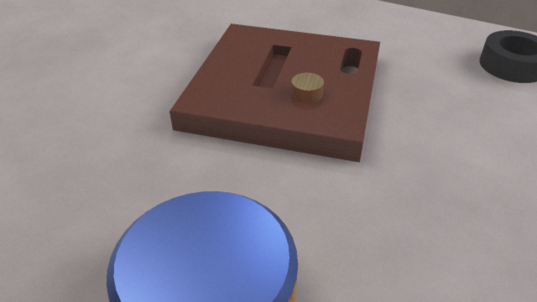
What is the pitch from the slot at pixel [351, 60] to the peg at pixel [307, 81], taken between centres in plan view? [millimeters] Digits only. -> 59
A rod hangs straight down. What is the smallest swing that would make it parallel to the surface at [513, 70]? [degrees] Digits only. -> 0
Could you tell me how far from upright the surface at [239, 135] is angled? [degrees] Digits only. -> 0
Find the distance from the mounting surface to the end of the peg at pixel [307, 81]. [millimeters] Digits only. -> 10
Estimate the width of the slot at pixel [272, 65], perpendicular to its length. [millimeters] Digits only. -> 16
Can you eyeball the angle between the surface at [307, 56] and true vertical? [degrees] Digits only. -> 90
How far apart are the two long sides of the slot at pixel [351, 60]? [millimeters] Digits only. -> 14
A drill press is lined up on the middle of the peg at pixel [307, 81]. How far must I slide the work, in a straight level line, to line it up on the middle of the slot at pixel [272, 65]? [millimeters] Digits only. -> 45
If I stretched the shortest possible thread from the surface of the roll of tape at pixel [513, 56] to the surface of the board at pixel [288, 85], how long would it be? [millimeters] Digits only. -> 86
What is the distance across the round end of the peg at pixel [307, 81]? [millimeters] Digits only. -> 22
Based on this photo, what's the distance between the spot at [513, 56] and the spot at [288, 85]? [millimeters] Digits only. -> 182
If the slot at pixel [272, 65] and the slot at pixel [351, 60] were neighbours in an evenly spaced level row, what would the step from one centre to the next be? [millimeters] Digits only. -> 62
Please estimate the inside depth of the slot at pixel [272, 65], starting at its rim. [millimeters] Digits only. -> 9
